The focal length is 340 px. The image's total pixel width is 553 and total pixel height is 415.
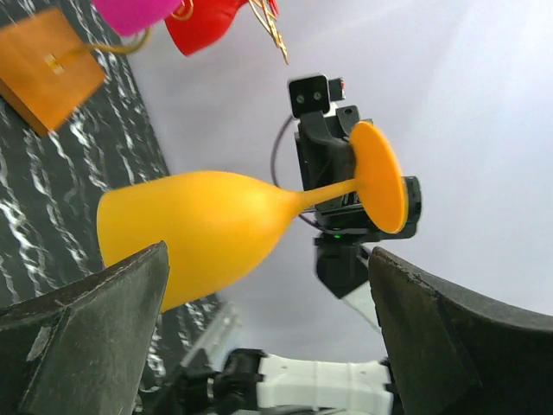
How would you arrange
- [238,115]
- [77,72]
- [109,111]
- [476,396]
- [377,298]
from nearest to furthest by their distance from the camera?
[476,396] → [377,298] → [77,72] → [109,111] → [238,115]

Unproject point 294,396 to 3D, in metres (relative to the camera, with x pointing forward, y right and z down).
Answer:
(0.498, 0.035, 0.277)

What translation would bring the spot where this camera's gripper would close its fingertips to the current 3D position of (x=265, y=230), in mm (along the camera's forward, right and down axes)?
(44, -1, -7)

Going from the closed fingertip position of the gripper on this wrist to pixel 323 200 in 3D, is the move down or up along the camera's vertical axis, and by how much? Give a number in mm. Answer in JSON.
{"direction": "up", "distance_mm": 25}

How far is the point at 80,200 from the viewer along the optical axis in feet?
1.591

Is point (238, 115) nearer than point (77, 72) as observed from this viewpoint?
No

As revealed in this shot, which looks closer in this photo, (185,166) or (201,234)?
(201,234)

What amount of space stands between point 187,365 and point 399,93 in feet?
2.142

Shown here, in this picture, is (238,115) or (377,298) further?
(238,115)

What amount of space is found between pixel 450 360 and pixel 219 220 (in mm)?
126

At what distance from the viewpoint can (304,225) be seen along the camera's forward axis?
769 mm

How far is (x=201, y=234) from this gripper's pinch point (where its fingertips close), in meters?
0.044

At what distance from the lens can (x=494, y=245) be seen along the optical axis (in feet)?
2.283

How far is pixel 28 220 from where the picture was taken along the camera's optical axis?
1.301 feet

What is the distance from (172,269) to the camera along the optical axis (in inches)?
6.94

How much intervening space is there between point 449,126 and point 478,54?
13.8cm

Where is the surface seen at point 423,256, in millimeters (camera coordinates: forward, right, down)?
(728, 331, 101)

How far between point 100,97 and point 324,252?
0.488m

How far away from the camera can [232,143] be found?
2.504 ft

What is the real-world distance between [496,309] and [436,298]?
0.013m

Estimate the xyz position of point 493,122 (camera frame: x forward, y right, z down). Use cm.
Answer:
(64.9, 43.3, -16.9)

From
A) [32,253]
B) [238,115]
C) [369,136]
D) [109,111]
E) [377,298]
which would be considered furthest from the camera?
[238,115]

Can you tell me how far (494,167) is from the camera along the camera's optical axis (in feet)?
2.186

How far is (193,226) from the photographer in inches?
6.92

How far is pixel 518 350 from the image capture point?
5.7 cm

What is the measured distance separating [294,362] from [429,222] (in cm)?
40.8

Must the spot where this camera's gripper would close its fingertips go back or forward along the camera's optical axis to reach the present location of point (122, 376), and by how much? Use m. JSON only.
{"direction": "back", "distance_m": 0.046}
